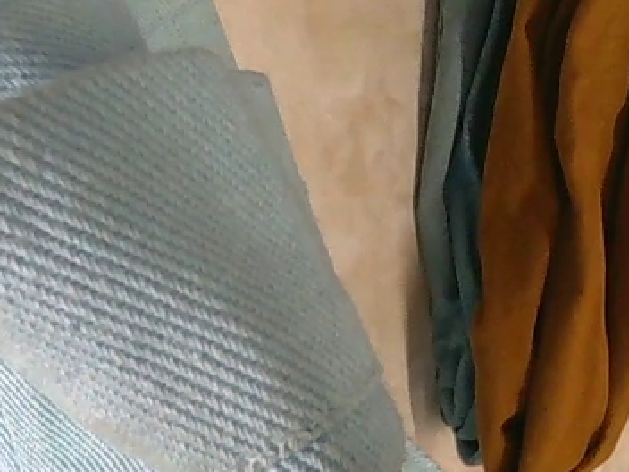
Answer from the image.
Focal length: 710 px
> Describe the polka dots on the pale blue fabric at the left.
It has diagonal ribbing, not polka dots.
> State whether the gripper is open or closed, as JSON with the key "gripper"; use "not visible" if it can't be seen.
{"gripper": "not visible"}
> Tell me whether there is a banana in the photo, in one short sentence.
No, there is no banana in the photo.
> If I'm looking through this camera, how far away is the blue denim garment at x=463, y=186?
Around 12.5 inches.
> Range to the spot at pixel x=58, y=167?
Around 2.8 inches.
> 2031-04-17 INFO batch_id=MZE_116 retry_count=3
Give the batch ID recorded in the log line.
MZE_116
